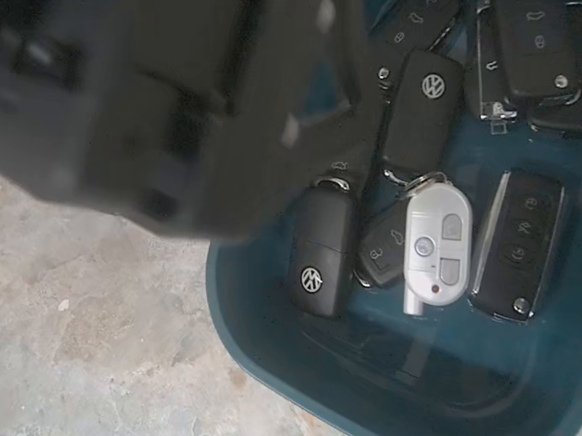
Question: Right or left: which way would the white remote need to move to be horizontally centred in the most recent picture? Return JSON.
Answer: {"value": "left"}

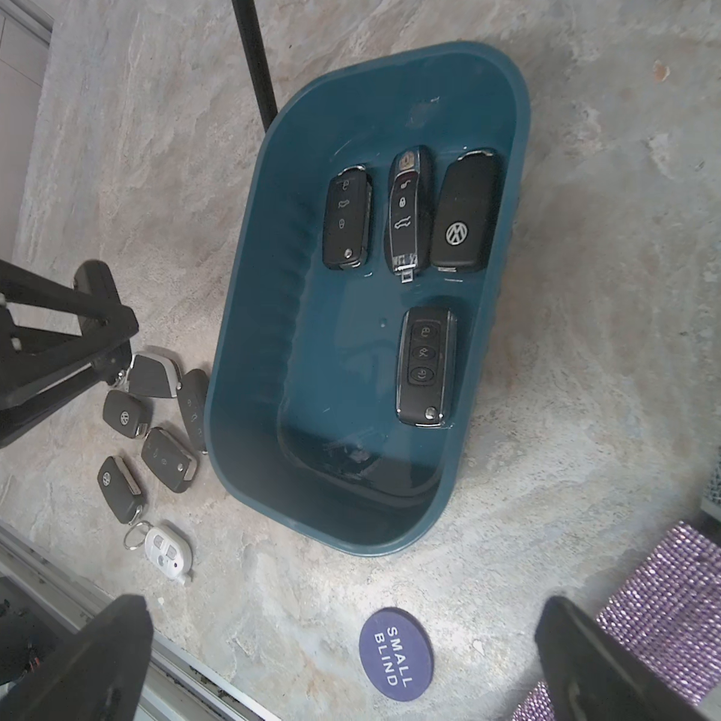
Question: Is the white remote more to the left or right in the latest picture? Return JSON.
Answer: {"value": "left"}

